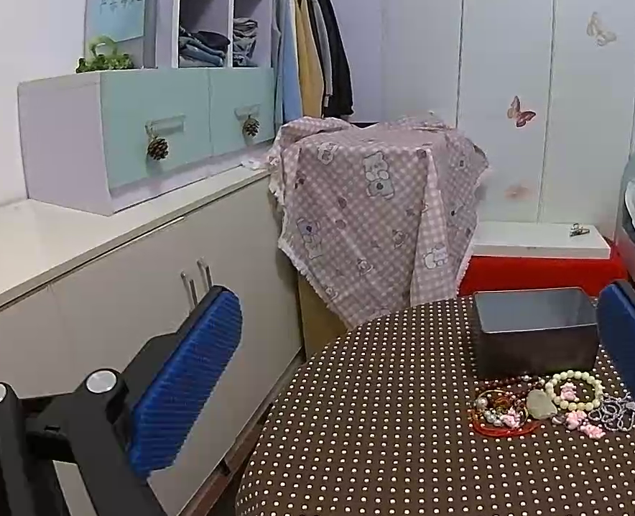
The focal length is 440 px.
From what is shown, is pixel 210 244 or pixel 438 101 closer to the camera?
pixel 210 244

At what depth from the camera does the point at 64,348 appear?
65.3cm

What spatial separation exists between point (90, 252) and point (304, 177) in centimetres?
74.6

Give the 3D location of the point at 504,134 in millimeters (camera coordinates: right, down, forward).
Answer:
(786, -514, 1704)

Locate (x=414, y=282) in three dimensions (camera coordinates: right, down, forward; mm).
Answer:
(265, 69, 1218)

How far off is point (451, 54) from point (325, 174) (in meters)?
0.88

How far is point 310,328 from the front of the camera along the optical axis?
153.2cm

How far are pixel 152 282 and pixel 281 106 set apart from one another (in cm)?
80.2

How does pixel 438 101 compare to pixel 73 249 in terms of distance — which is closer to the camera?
pixel 73 249

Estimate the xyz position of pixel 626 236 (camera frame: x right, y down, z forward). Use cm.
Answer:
(127.3, -3.9, 153.8)

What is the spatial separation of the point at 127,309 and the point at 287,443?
20.29 inches

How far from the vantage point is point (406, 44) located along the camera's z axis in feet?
5.58

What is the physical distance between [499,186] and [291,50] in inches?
41.83

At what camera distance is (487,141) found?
174.3 centimetres

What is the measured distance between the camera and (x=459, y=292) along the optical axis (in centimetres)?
167.4

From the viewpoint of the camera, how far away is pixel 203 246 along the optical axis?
3.337 feet

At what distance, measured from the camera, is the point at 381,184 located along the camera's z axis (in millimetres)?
1226

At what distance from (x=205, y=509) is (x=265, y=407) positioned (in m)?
0.43

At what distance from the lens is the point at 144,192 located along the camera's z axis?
953mm

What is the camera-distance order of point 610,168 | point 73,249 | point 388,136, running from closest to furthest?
point 73,249
point 388,136
point 610,168

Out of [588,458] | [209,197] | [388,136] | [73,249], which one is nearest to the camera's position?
[588,458]

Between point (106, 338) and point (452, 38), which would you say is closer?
point (106, 338)

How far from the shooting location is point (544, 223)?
1.77m
